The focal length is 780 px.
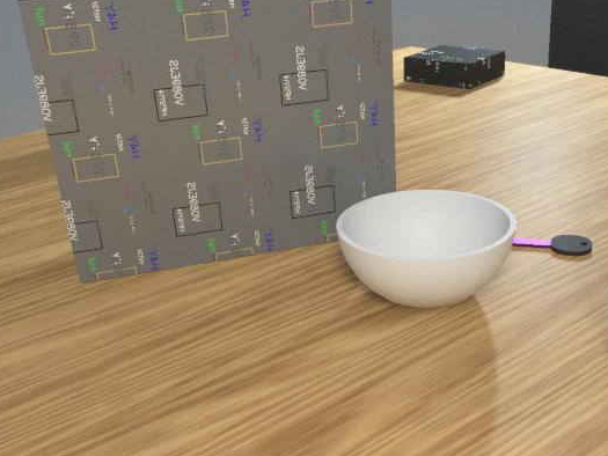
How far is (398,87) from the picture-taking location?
2.780 feet

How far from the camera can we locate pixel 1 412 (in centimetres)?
34.7

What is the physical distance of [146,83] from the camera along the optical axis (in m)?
0.43

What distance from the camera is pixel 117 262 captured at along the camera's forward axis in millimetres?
460

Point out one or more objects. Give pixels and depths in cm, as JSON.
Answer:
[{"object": "box", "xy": [212, 104], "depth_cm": 43.8}, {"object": "bowl", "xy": [426, 236], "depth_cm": 44.8}, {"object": "key", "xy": [559, 244], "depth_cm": 45.4}]

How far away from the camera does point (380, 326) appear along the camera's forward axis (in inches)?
15.35

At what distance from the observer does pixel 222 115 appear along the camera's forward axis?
442mm

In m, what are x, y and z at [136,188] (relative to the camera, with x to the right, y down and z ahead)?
(-0.095, -0.023, 0.446)

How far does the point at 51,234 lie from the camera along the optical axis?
1.753 ft

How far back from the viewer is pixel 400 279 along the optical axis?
0.38m

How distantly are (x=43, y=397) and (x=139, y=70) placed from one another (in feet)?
0.58

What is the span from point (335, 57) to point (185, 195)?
11.6 cm

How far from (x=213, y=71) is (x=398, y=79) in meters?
0.48

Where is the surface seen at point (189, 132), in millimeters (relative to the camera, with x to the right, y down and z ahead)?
(-64, -53, 441)

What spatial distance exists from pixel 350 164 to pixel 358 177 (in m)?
0.01
